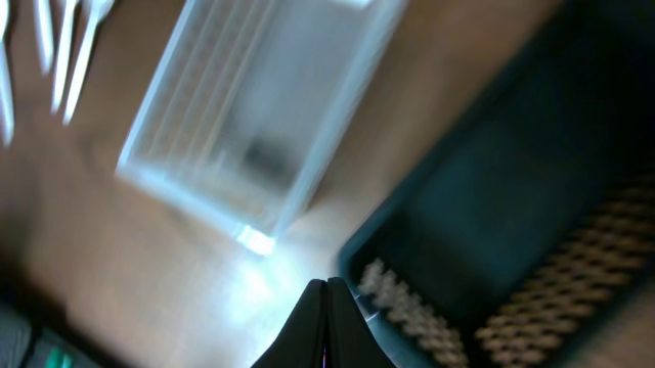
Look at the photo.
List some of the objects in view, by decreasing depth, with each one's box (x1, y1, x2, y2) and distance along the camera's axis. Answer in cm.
1. white plastic fork: [34, 0, 54, 75]; 33.8 cm
2. white plastic fork: [51, 0, 79, 113]; 33.3 cm
3. white plastic fork: [63, 0, 114, 125]; 32.9 cm
4. white plastic tray: [117, 0, 404, 254]; 29.6 cm
5. dark green tray: [340, 2, 655, 340]; 24.7 cm
6. beige textured object: [358, 259, 468, 368]; 22.8 cm
7. beige textured object: [475, 176, 655, 367]; 20.7 cm

